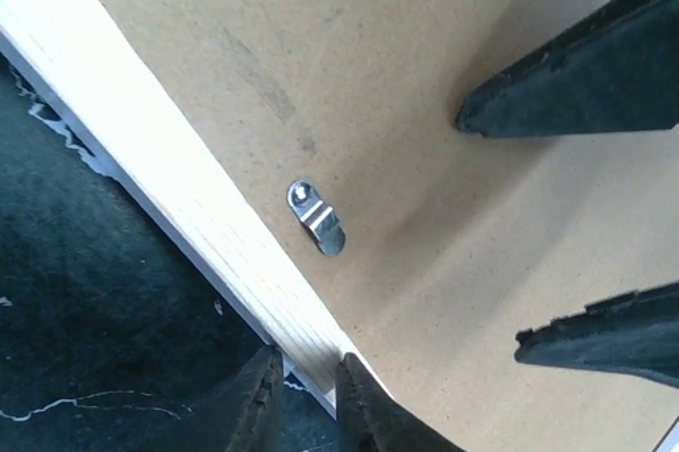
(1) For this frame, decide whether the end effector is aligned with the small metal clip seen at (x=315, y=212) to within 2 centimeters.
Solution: No
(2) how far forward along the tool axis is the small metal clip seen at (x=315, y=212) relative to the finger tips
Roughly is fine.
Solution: 0.02 meters
